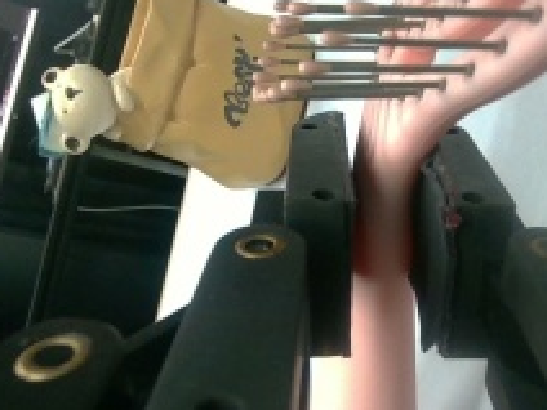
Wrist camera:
| which nearer the spot at pixel (86, 132) or the pink plastic vented hairbrush located at (385, 277) | pink plastic vented hairbrush located at (385, 277) |
| the spot at pixel (277, 277)-to-spot at pixel (55, 302) depth gap (cm) | 111.3 |
| the spot at pixel (478, 223) camera depth (cm) | 8.2 |
